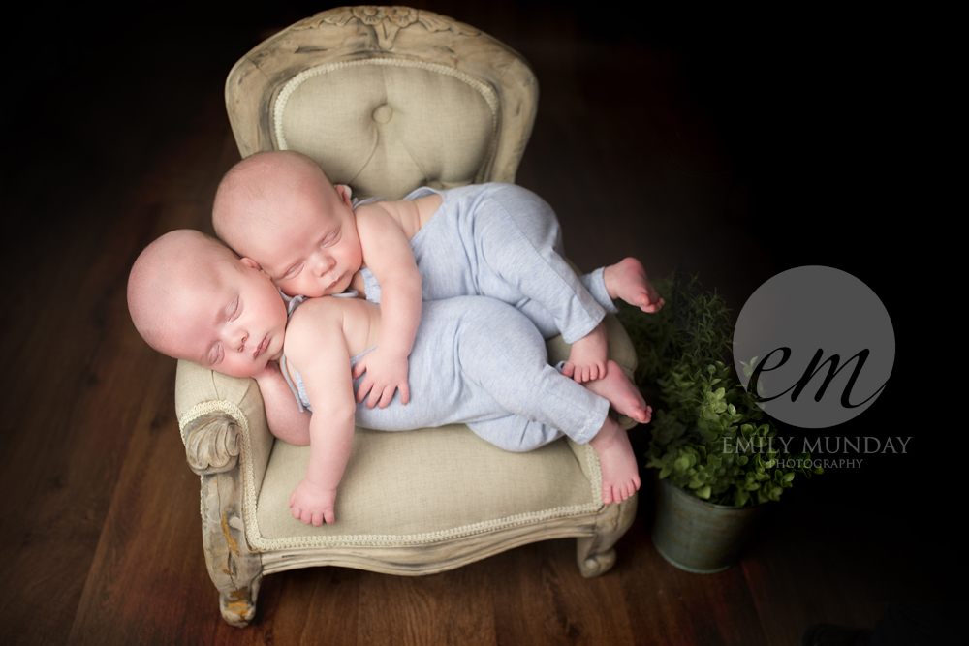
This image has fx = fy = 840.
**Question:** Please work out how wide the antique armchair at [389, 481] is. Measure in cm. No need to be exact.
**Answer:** 39cm

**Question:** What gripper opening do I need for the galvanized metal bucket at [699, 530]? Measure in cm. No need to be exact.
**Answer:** 9cm

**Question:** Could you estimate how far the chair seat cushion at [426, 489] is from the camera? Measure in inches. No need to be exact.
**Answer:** 28in

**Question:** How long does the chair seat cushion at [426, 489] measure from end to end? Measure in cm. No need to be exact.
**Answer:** 29cm

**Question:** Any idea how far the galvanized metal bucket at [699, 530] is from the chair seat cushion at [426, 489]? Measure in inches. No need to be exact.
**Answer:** 11in

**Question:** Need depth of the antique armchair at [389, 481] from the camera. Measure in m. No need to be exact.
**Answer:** 0.71m

